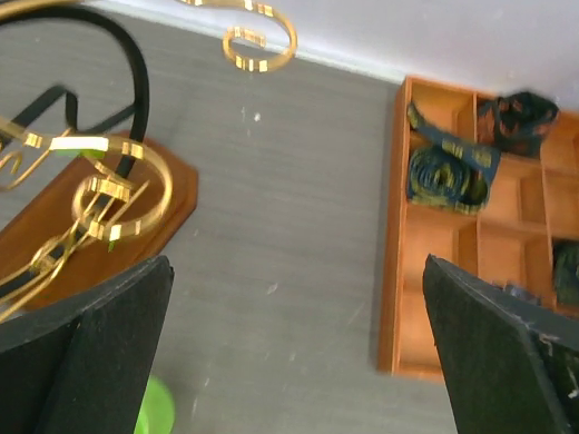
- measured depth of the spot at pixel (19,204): 18 in
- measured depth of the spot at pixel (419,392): 18 in
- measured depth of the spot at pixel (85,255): 17 in
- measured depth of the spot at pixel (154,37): 22 in
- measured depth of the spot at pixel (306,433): 17 in
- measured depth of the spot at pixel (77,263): 17 in
